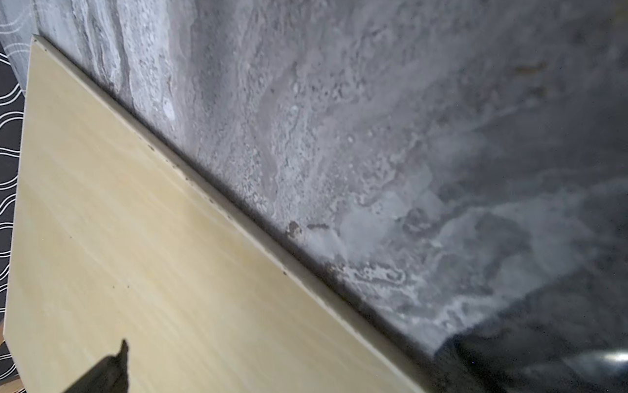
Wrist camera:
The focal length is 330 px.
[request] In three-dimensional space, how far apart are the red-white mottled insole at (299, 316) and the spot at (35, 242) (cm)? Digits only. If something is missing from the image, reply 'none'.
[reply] none
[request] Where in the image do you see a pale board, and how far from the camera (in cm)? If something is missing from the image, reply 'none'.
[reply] (214, 333), 15 centimetres
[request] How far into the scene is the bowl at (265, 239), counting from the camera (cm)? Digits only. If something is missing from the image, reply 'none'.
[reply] none
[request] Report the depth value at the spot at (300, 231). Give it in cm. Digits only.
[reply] 11
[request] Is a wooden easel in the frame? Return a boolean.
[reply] False
